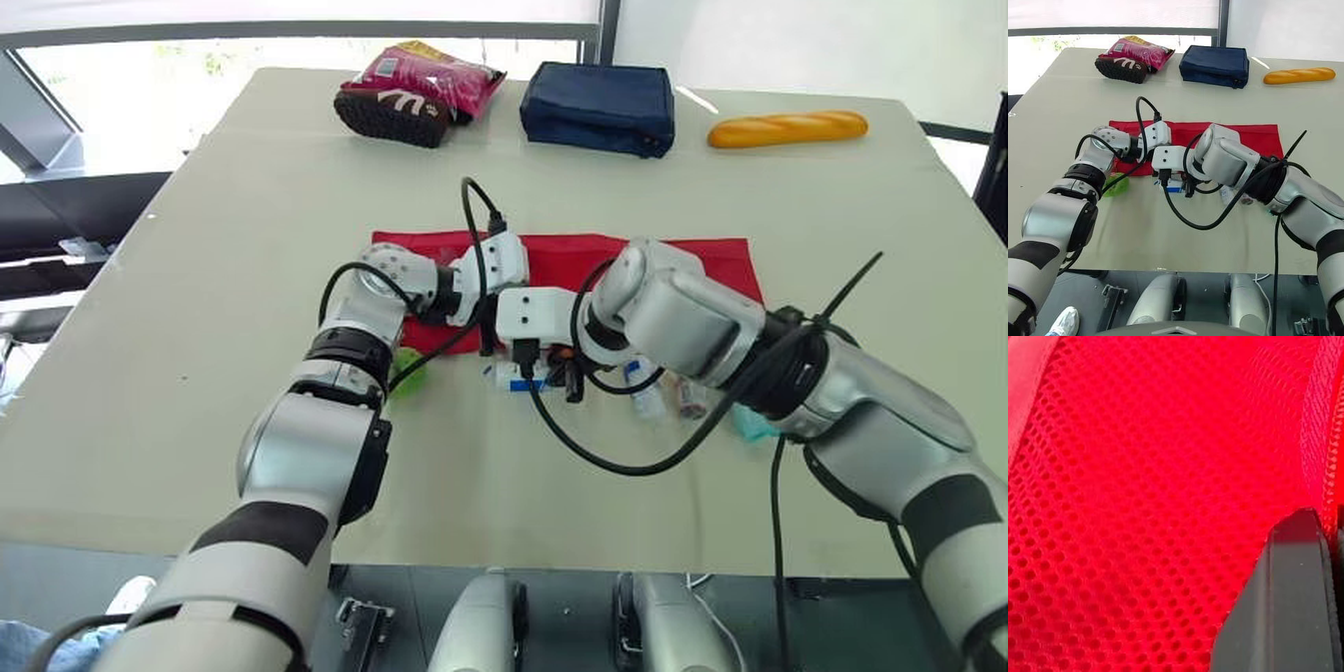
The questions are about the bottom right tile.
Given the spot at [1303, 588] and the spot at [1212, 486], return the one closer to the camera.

the spot at [1303, 588]

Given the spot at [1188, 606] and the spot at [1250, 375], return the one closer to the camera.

the spot at [1188, 606]

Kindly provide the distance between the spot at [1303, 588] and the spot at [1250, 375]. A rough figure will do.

about 8 centimeters

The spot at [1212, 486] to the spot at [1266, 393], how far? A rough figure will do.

about 3 centimeters

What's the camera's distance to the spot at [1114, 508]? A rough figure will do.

about 13 centimeters

